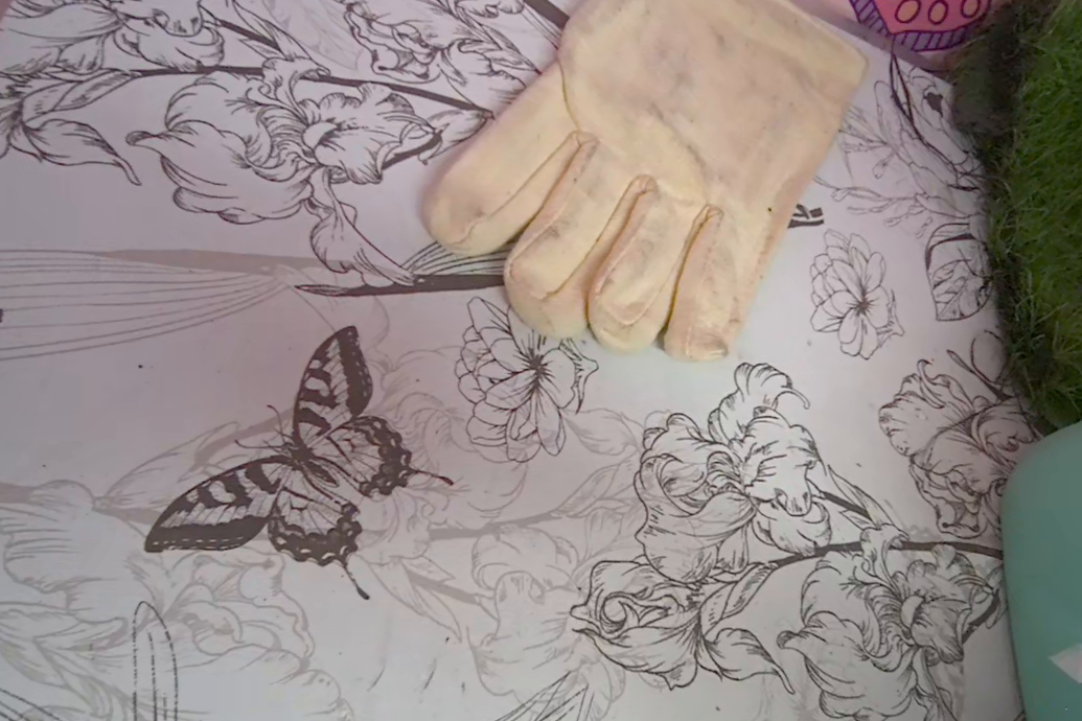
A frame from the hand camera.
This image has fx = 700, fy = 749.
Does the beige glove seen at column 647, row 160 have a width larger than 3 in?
Yes
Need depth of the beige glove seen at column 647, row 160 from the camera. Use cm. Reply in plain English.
Measured from the camera, the beige glove seen at column 647, row 160 is 31.8 cm away.
